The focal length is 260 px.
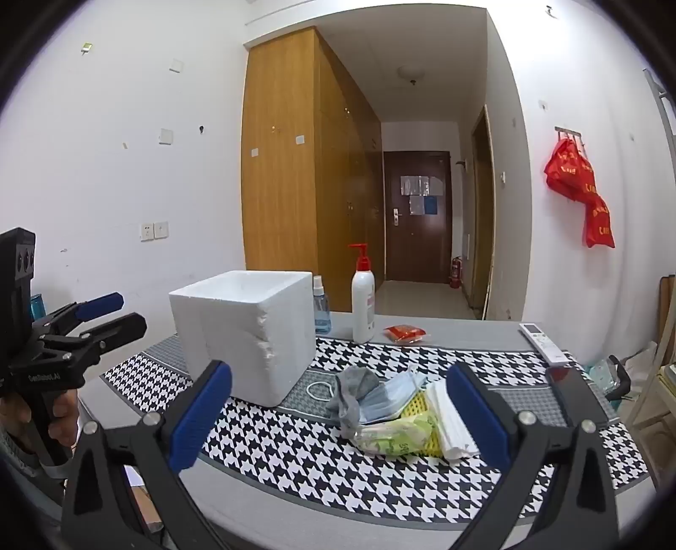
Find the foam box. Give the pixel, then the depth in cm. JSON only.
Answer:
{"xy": [245, 334], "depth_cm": 31.0}

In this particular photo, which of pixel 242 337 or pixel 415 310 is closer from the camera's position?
pixel 242 337

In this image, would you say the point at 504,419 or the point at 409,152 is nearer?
the point at 504,419

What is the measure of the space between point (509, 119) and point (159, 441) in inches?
75.61

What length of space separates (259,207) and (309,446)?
66.23 inches

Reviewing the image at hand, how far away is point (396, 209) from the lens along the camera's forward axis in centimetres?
376.9

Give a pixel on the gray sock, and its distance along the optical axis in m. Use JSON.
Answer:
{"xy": [353, 391], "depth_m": 0.298}

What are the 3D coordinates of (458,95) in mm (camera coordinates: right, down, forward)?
(1420, -2283, 2195)

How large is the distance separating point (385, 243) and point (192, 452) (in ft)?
13.289

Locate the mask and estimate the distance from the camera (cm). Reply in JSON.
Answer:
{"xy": [389, 394], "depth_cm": 30.0}

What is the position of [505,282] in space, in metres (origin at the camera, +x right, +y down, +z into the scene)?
(1.160, -0.038, 1.528)

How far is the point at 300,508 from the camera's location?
179 mm

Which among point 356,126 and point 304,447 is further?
point 356,126

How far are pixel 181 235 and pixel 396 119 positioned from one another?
140.17 inches

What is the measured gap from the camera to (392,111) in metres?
3.012

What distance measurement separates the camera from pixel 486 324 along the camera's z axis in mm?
567

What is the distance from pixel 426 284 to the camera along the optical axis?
3752 millimetres

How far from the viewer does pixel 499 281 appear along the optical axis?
1.699 meters

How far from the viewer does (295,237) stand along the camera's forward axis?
5.416 feet

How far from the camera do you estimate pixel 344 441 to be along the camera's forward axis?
0.897 feet
